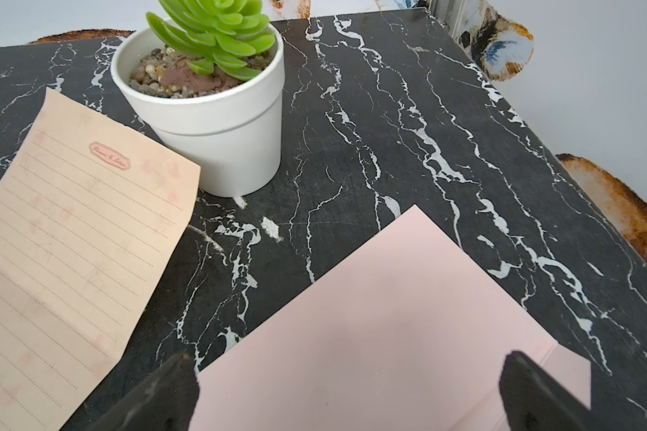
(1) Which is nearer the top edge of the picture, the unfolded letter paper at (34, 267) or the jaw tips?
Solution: The unfolded letter paper at (34, 267).
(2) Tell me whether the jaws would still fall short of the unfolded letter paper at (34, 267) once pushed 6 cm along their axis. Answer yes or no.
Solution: Yes.
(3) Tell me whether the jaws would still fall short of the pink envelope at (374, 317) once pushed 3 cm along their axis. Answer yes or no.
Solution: Yes.
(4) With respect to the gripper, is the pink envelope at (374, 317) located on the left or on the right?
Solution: Right.
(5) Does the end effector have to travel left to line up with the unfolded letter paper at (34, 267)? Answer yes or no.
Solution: Yes.
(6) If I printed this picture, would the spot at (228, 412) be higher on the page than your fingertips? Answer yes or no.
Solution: No.
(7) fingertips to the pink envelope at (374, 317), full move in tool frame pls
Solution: Right 1.3 cm; down 5.3 cm; forward 6.7 cm.
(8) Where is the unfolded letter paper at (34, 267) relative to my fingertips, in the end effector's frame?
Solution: Left 18.2 cm; down 3.1 cm; forward 7.9 cm.
